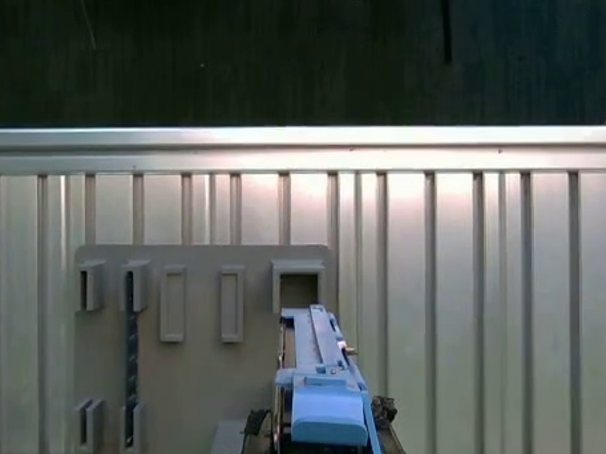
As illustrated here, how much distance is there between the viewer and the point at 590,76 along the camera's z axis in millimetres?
1263

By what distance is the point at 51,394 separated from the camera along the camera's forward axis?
1.385 ft

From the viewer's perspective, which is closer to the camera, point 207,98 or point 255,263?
point 255,263

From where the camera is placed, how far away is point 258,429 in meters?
0.14

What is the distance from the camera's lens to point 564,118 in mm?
1261

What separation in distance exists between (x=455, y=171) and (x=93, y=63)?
42.11 inches

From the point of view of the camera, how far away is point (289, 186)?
0.43m

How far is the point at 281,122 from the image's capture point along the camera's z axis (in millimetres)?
1240

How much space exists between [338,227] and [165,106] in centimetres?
92.5

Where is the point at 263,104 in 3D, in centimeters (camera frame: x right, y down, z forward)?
(-9.3, -29.1, 123.6)

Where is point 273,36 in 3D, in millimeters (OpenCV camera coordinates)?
(-71, -453, 1233)

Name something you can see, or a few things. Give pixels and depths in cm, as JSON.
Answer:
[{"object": "grey fixture", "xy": [194, 408], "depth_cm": 41.9}]

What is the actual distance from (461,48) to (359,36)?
245 millimetres

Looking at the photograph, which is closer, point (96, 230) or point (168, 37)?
point (96, 230)

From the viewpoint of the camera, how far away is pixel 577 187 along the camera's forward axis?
1.432ft

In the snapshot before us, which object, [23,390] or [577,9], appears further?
[577,9]

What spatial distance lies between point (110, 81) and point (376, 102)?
2.084 feet

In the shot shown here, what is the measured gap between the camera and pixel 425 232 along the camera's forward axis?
432mm
